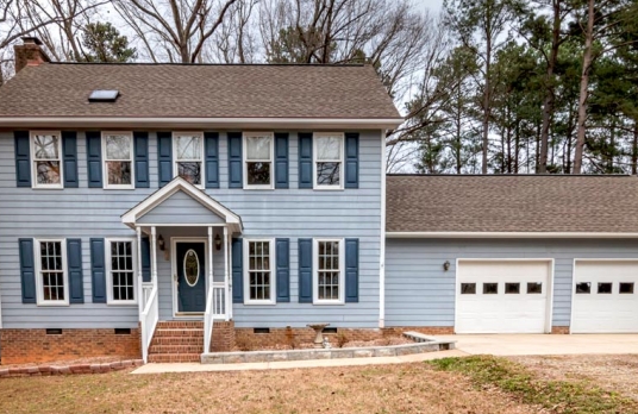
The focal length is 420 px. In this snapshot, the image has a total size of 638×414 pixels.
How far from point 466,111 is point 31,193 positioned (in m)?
17.7

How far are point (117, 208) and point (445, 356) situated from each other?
26.1ft

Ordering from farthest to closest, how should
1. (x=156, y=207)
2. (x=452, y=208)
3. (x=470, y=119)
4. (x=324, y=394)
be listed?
(x=470, y=119), (x=452, y=208), (x=156, y=207), (x=324, y=394)

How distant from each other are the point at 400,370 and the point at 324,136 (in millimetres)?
5638

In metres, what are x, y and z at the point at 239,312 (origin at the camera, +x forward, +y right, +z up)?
(10.06, -1.86, -2.50)

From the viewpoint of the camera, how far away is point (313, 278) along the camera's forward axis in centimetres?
1009

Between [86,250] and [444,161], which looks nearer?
[86,250]

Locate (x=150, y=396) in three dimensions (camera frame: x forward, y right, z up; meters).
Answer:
(6.04, -2.38, -2.70)

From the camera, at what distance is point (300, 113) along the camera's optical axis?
10024mm

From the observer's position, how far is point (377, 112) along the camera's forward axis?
32.9 feet

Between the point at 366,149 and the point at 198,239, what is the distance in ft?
14.7

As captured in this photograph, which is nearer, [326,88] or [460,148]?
[326,88]

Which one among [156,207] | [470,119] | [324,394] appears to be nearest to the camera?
[324,394]

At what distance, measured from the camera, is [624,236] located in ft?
33.3

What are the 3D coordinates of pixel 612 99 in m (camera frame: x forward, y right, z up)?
(17.21, 12.27, 4.50)

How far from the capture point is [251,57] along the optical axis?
20648mm

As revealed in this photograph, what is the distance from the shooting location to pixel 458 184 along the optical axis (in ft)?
41.2

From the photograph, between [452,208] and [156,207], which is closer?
[156,207]

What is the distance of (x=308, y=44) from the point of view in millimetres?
19346

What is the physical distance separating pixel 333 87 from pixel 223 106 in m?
3.02

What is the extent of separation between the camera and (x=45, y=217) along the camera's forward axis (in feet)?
33.4

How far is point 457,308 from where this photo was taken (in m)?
10.5

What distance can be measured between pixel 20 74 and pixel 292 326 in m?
9.64
